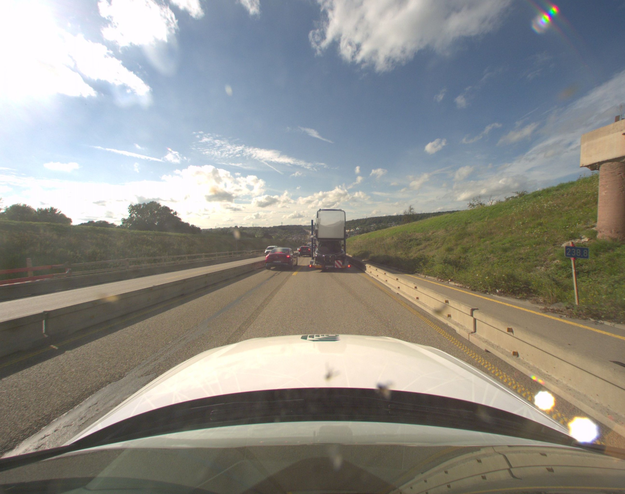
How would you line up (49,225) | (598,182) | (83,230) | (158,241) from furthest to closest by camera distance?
(158,241), (83,230), (49,225), (598,182)

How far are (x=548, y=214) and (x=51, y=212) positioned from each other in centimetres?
8403

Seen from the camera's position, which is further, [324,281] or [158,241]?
[158,241]

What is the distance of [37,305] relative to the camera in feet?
23.0

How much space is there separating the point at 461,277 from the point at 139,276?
58.4 ft

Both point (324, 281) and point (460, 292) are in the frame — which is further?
point (324, 281)

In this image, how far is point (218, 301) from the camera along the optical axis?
257 inches

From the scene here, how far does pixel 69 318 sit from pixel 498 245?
17.0 metres

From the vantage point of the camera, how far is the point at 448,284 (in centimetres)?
899

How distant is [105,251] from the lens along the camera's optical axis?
47999 mm

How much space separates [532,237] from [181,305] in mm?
15420

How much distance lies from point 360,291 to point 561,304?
4.73 meters

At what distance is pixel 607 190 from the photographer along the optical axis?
858 cm

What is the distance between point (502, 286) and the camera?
7.15m

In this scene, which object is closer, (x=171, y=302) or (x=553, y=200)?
(x=171, y=302)

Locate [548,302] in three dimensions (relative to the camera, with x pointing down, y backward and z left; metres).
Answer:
(1.44, -5.96, -5.90)

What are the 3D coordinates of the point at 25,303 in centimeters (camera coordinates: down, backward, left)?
(178, -735, 915)

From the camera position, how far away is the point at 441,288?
26.9 ft

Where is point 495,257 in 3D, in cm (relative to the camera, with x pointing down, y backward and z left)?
(61, -1211, -925)

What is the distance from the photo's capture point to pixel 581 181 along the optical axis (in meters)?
13.5

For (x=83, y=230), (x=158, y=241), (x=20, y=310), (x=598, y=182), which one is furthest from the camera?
(x=158, y=241)

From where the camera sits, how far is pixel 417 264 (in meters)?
12.3

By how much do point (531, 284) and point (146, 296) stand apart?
35.0 ft
